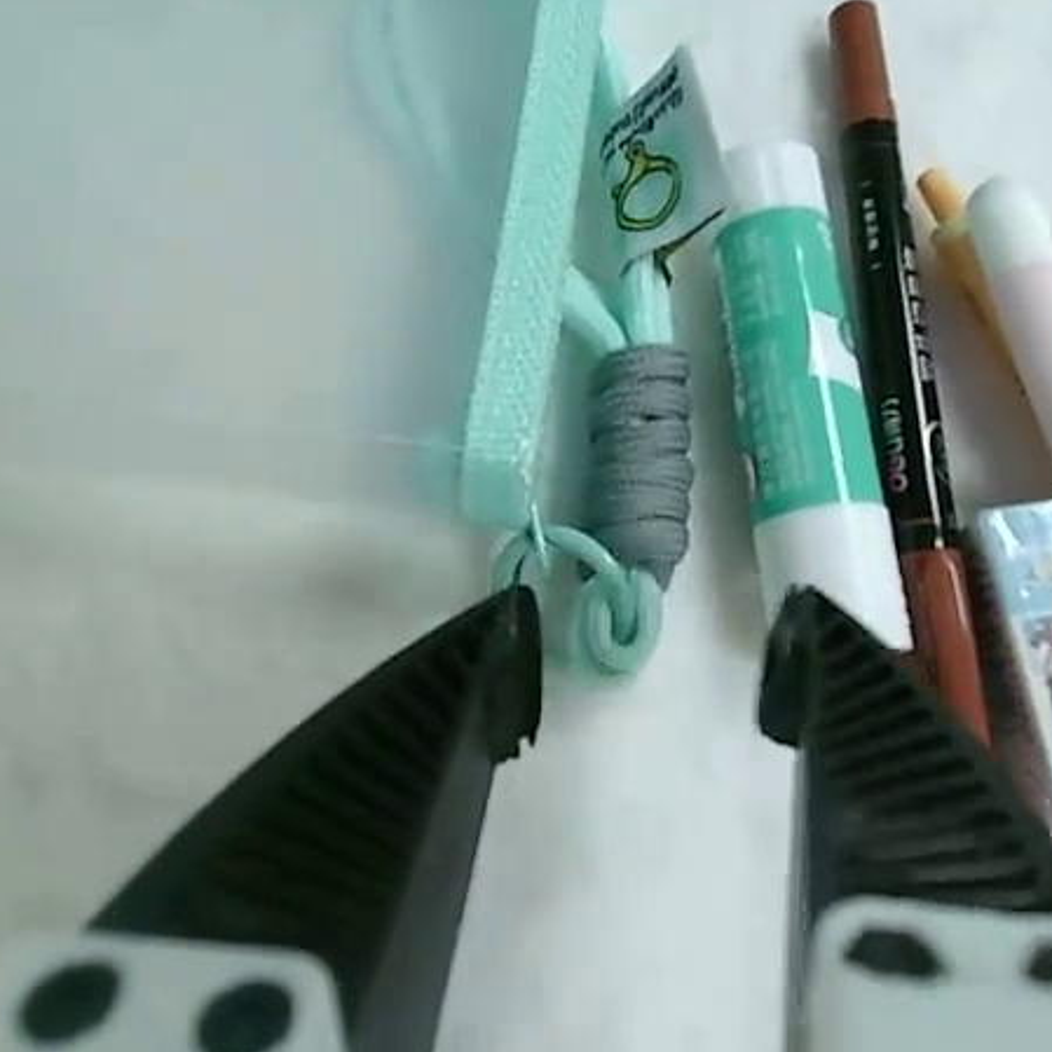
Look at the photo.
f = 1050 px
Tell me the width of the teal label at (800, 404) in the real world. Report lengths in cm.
2 cm

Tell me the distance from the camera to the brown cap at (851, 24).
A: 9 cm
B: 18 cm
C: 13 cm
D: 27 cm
B

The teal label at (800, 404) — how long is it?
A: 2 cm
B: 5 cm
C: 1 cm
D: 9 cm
B

